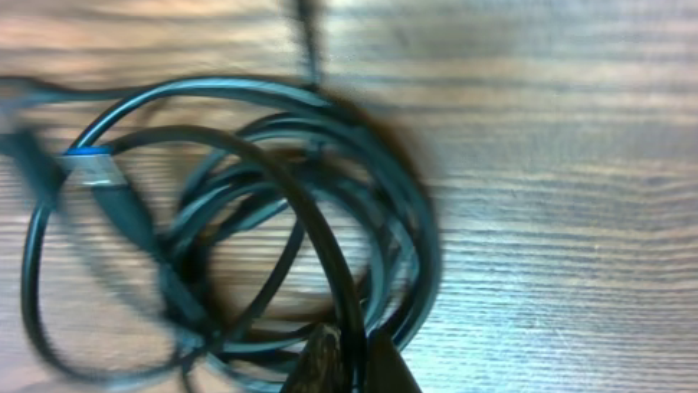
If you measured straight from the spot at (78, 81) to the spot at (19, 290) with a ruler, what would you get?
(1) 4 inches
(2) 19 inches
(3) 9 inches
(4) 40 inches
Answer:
1
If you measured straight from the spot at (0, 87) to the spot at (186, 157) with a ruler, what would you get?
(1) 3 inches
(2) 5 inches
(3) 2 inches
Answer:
1
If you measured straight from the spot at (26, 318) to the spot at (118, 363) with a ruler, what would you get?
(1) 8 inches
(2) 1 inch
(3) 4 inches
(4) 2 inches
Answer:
4
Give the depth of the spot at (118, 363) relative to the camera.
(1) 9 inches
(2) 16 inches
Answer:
1
